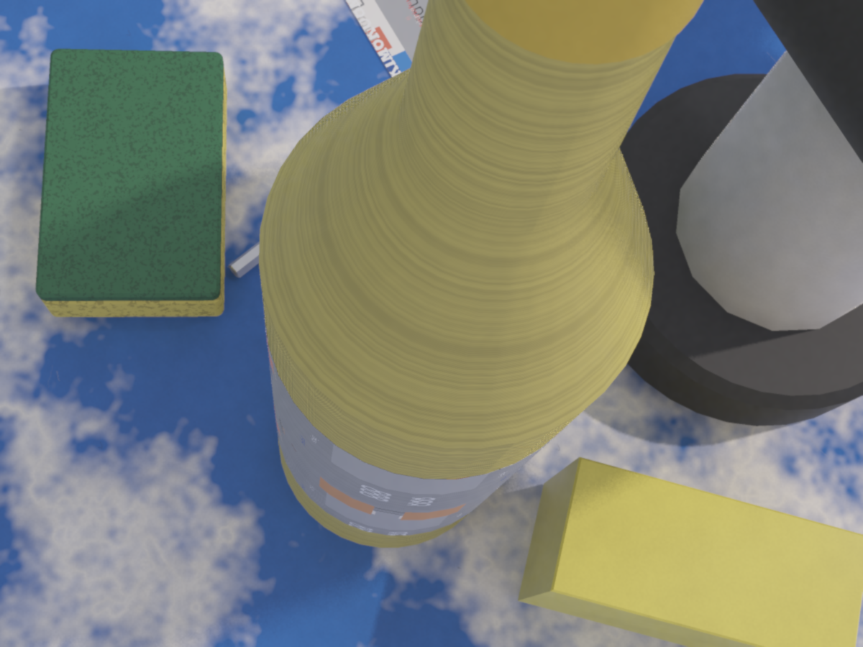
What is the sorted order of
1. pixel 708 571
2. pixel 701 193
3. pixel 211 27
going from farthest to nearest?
1. pixel 211 27
2. pixel 701 193
3. pixel 708 571

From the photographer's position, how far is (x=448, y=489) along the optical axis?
0.256 m

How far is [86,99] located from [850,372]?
276 millimetres

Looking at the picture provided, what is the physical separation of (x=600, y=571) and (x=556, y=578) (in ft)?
0.043

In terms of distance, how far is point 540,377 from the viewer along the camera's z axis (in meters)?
0.194

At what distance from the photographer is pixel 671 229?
39.0cm

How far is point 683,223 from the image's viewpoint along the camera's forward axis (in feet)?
1.254

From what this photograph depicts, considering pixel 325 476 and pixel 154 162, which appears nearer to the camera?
pixel 325 476

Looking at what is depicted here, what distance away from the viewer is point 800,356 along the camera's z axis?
0.381 metres

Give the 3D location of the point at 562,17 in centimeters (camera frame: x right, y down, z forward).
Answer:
(1.3, -3.0, 11.2)

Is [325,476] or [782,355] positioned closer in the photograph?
[325,476]

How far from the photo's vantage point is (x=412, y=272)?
0.573ft

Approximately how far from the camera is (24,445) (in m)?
0.380

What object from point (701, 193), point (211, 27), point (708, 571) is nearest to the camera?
point (708, 571)

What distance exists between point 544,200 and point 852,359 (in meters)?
0.264

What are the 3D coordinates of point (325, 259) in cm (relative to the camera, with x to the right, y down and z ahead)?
(-1.8, -1.1, 18.9)

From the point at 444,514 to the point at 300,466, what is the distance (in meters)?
0.041

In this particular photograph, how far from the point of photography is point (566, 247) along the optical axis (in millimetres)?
170

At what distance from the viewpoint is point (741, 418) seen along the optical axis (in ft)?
1.305

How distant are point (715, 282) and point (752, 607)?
0.105m

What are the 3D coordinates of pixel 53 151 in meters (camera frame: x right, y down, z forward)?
(-0.128, -0.058, 0.384)

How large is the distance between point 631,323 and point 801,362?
0.640ft
